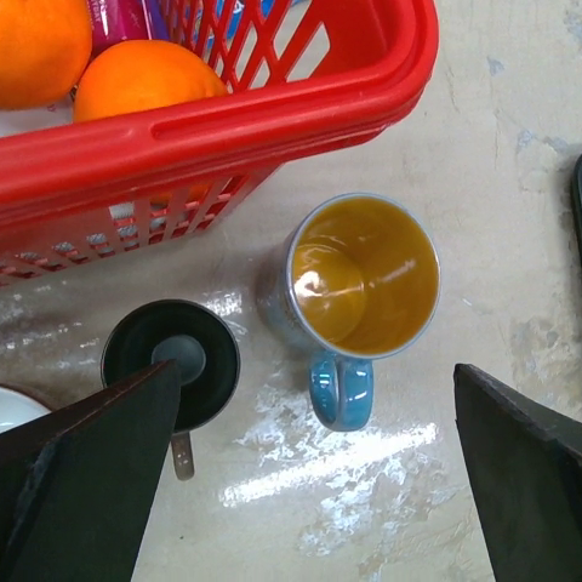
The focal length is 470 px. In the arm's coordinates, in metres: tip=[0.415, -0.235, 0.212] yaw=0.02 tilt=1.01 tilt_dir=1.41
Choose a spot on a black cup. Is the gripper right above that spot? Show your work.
Black cup: pixel (176, 330)
Going straight down, the gripper lands at: (250, 367)
Gap right in the image ≈ -0.050 m
Gap up in the image ≈ 0.023 m
Image right, in the arm's axes = (cos(yaw), sin(yaw)) = (cos(0.02), sin(0.02)) = (1.000, 0.020)
Image up, in the arm's axes = (-sin(yaw), cos(yaw)) = (-0.020, 1.000)
Move = gap right × image right + gap up × image up = -0.050 × (1.000, 0.020) + 0.023 × (-0.020, 1.000) = (-0.050, 0.022) m
Target = tip + move = (0.415, -0.235) + (-0.050, 0.022) = (0.365, -0.213) m
Length of the move = √((-0.050)² + 0.022²) = 0.055 m
Lined up (within 0.02 m)? 0.055 ≥ 0.02, so no
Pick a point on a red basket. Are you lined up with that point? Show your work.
Red basket: pixel (40, 203)
Going straight down, the gripper lands at: (250, 367)
Gap right in the image ≈ -0.066 m
Gap up in the image ≈ 0.034 m
Image right, in the arm's axes = (cos(yaw), sin(yaw)) = (cos(0.02), sin(0.02)) = (1.000, 0.020)
Image up, in the arm's axes = (-sin(yaw), cos(yaw)) = (-0.020, 1.000)
Move = gap right × image right + gap up × image up = -0.066 × (1.000, 0.020) + 0.034 × (-0.020, 1.000) = (-0.067, 0.033) m
Target = tip + move = (0.415, -0.235) + (-0.067, 0.033) = (0.348, -0.202) m
Length of the move = √((-0.067)² + 0.033²) = 0.075 m
Lined up (within 0.02 m)? 0.075 ≥ 0.02, so no
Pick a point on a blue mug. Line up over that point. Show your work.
Blue mug: pixel (348, 291)
Going straight down, the gripper lands at: (250, 367)
Gap right in the image ≈ 0.068 m
Gap up in the image ≈ 0.056 m
Image right, in the arm's axes = (cos(yaw), sin(yaw)) = (cos(0.02), sin(0.02)) = (1.000, 0.020)
Image up, in the arm's axes = (-sin(yaw), cos(yaw)) = (-0.020, 1.000)
Move = gap right × image right + gap up × image up = 0.068 × (1.000, 0.020) + 0.056 × (-0.020, 1.000) = (0.067, 0.057) m
Target = tip + move = (0.415, -0.235) + (0.067, 0.057) = (0.482, -0.178) m
Length of the move = √(0.067² + 0.057²) = 0.088 m
Already lined up (within 0.02 m)? 0.088 ≥ 0.02, so no
